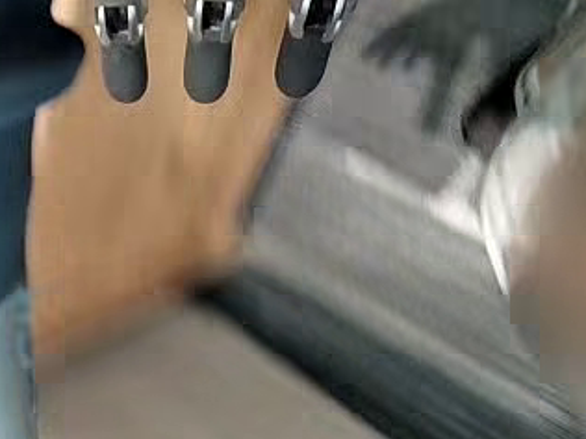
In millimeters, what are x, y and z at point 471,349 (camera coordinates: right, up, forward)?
(192, -144, 678)

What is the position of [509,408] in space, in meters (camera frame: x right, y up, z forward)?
(0.226, -0.204, 0.665)

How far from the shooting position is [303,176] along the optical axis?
0.715 metres

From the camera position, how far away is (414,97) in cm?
66.9

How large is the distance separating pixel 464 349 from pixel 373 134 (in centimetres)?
26.2

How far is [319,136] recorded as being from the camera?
2.313ft

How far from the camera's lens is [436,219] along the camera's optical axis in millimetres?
680

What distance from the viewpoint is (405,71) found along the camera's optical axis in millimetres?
655

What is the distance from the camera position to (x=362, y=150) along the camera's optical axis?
0.697m

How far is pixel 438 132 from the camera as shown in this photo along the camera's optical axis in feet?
2.171

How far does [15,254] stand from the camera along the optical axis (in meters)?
0.064

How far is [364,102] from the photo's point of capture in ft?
2.254

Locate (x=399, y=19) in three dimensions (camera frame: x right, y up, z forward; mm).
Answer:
(109, 214, 643)
